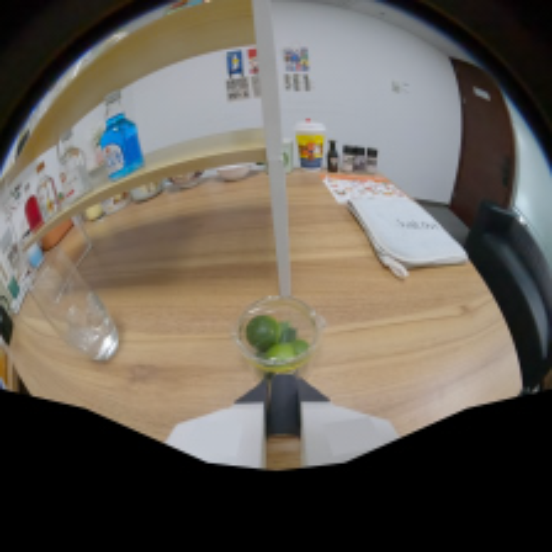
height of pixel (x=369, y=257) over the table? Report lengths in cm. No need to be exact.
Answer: 0
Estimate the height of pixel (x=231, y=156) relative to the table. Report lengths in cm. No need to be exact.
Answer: 15
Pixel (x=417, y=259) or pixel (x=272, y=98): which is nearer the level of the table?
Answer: pixel (x=417, y=259)
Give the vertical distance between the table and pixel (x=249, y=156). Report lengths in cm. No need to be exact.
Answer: 15
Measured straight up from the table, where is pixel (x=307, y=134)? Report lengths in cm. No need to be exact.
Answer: 11
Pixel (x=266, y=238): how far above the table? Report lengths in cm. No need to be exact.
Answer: 0
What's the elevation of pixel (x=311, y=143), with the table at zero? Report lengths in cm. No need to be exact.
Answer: 9
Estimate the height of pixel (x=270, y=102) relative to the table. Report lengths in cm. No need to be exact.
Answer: 19
